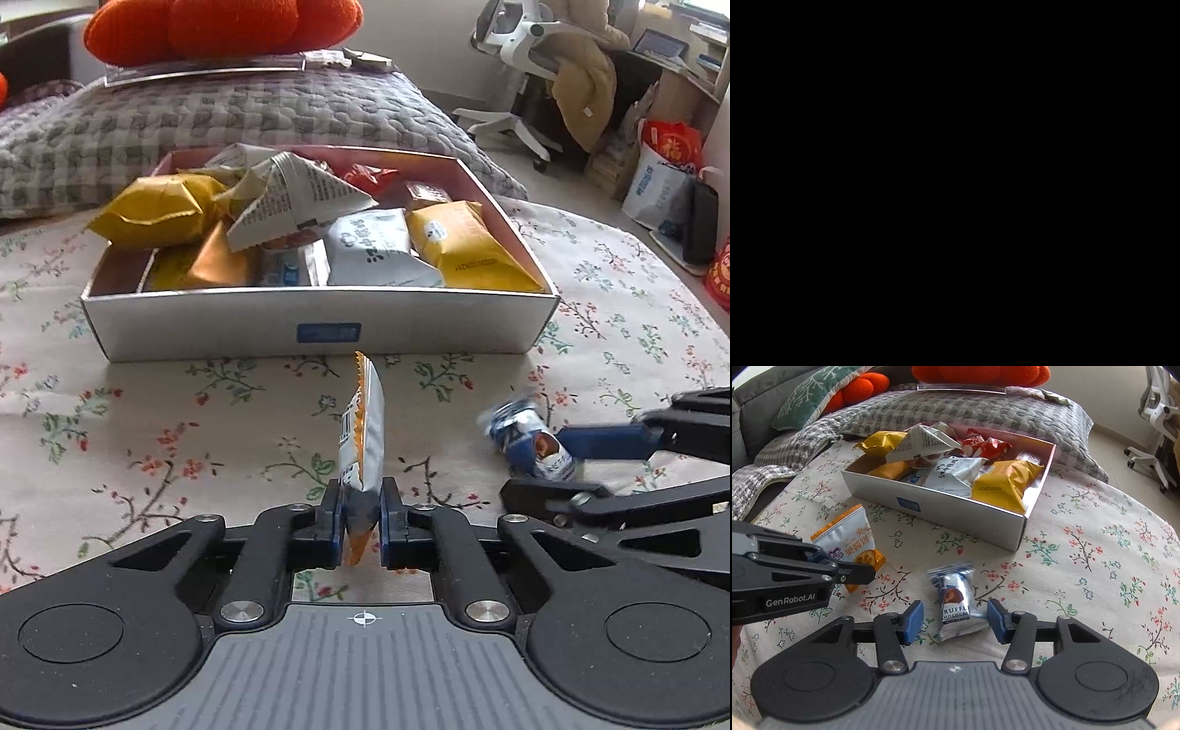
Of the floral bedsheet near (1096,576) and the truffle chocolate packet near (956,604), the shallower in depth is the truffle chocolate packet.
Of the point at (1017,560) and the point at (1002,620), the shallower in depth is the point at (1002,620).
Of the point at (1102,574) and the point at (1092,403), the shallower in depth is the point at (1102,574).
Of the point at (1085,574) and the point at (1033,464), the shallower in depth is the point at (1085,574).
